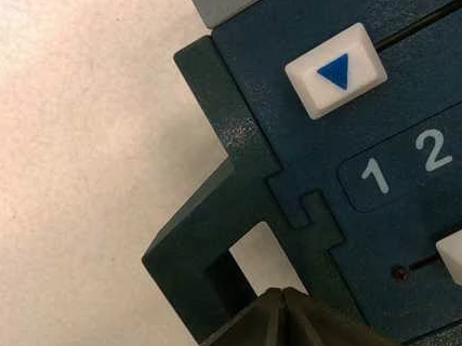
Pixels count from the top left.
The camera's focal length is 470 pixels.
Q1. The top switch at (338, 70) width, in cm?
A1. Something like 1.8 cm.

